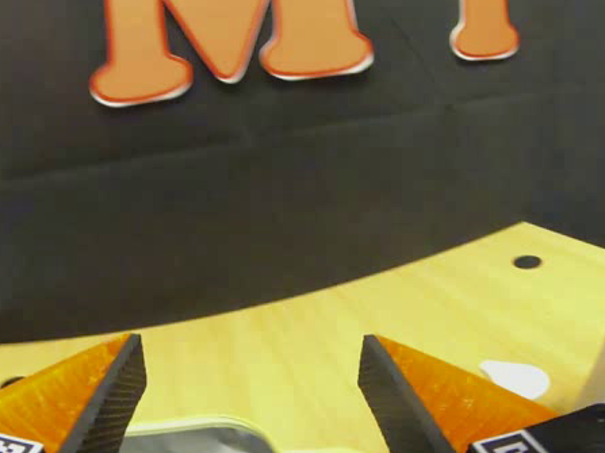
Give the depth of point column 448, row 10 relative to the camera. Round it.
54 cm

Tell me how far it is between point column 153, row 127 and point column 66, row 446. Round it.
46 cm

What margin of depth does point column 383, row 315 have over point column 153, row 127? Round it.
12 cm

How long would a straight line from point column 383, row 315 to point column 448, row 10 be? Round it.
51 cm

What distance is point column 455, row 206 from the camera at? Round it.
72 cm

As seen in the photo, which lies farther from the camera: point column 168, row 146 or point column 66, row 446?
point column 168, row 146

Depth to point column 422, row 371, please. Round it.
12 cm

